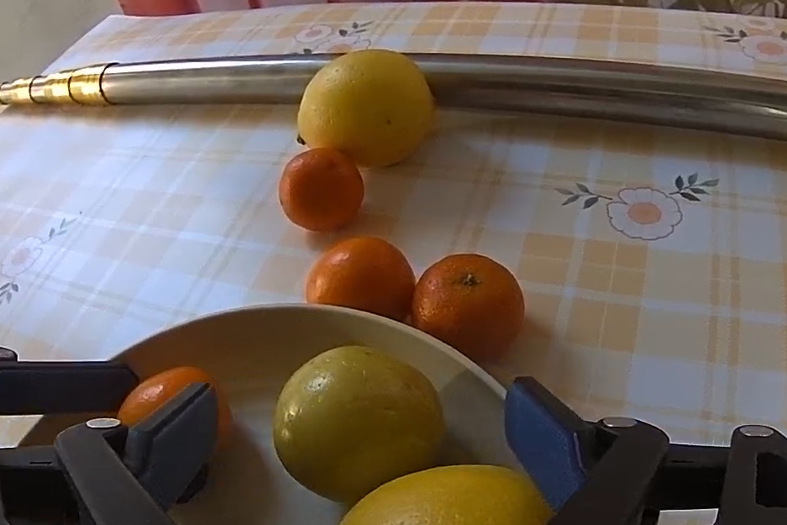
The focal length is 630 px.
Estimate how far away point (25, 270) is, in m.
0.31
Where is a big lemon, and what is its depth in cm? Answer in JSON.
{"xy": [367, 107], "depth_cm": 26.0}
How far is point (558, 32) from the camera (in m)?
0.35
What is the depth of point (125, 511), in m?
0.07
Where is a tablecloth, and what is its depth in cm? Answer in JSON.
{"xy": [770, 313], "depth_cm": 18.9}
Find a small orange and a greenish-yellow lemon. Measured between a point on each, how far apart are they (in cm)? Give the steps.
Small orange: pixel (321, 189), depth ≈ 25.7 cm
Greenish-yellow lemon: pixel (359, 422), depth ≈ 15.5 cm
Difference across the image ≈ 7.0 cm
Depth difference = 25.7 - 15.5 = 10.2 cm
Straight-line distance = √(difference across the image² + depth difference²) = √(7.0² + 10.2²) = 12.4 cm
